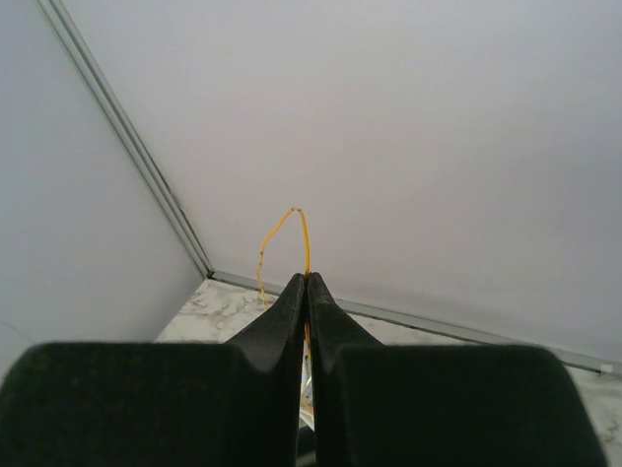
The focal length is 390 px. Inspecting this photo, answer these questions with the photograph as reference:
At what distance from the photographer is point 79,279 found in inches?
32.04

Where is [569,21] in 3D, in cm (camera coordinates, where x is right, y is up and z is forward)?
(26.1, 21.5, 38.7)

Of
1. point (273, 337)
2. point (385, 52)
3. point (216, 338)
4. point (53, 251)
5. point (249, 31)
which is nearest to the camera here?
point (273, 337)

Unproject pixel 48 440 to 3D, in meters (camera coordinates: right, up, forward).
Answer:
(-0.019, -0.015, 0.028)

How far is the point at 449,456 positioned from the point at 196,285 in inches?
44.34

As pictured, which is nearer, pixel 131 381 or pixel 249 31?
pixel 131 381

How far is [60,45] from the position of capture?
0.755 m

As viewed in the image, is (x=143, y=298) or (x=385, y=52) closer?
(x=385, y=52)

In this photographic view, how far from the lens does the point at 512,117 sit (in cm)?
47.1

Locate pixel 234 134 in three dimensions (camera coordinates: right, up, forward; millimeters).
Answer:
(-142, 183, 717)

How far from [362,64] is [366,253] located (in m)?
0.363

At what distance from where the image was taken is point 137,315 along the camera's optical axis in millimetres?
937

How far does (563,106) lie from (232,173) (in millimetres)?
574

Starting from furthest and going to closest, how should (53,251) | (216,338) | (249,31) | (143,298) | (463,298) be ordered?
1. (143,298)
2. (216,338)
3. (53,251)
4. (463,298)
5. (249,31)

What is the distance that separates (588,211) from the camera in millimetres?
502

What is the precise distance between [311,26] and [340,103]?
0.111 meters

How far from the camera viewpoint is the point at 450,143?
0.530 m

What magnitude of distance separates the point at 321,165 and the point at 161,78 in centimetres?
34.3

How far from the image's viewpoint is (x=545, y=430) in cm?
2.9

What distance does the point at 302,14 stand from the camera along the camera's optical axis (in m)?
0.510

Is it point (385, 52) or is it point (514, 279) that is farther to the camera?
point (514, 279)

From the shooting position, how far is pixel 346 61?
0.524 meters

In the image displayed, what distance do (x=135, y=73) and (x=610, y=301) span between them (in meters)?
0.903
